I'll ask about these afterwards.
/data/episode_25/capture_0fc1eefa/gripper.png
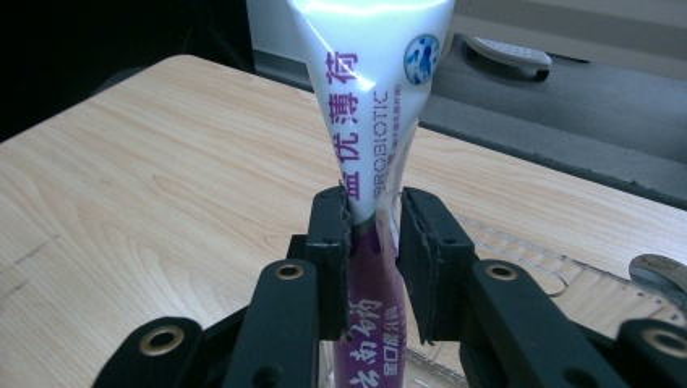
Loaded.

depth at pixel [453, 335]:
8 centimetres
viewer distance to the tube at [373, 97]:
7 centimetres
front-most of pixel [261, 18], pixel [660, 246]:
pixel [660, 246]
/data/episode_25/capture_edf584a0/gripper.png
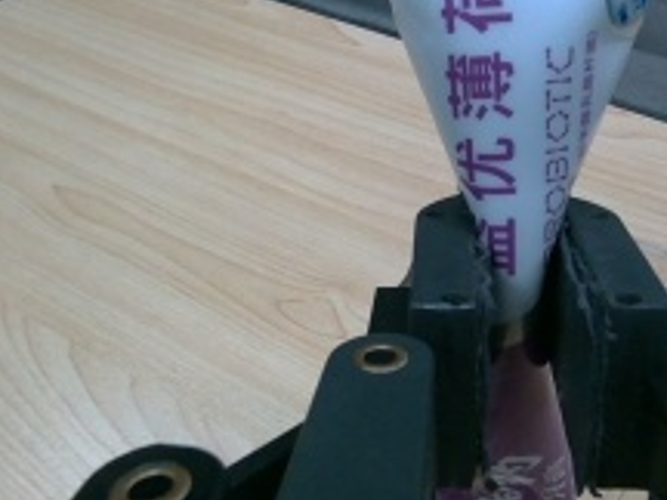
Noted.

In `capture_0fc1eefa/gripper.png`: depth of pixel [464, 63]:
168 centimetres
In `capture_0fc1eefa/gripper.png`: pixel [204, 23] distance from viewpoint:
120 centimetres
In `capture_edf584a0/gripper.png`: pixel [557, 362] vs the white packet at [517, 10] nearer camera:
the white packet at [517, 10]
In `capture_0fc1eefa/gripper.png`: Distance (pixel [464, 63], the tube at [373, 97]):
181 centimetres
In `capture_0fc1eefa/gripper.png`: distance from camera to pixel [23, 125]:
111 centimetres
